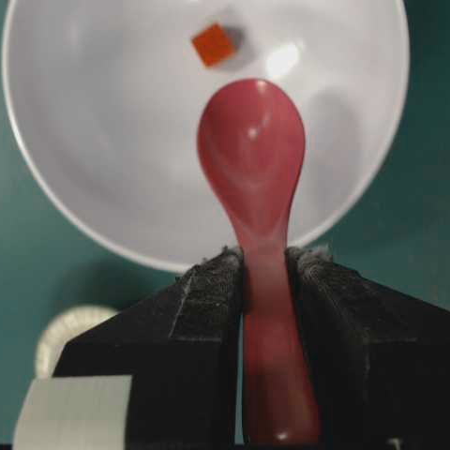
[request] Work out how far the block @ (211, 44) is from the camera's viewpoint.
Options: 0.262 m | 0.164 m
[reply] 0.262 m
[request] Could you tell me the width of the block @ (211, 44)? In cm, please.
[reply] 1.4 cm
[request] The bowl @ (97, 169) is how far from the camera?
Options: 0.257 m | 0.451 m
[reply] 0.257 m
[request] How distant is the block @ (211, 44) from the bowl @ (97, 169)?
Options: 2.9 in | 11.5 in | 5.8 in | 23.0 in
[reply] 2.9 in
